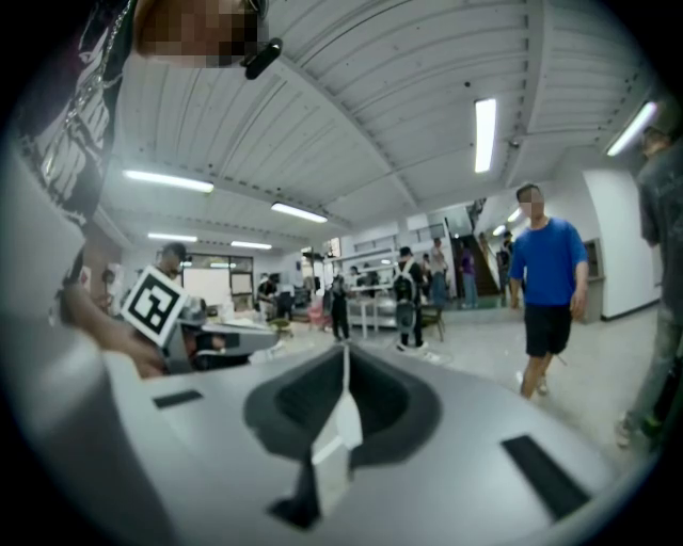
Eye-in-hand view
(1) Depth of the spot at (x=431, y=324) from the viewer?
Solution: Somewhere near 318.0 cm.
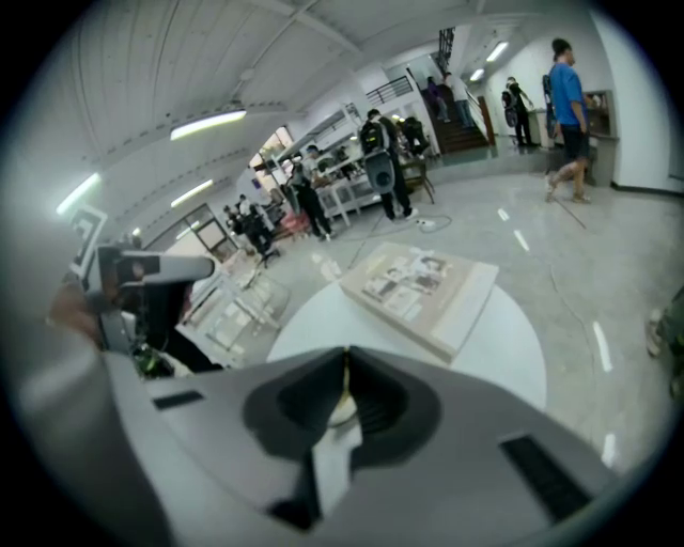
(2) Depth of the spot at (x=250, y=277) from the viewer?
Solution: Somewhere near 153.5 cm.
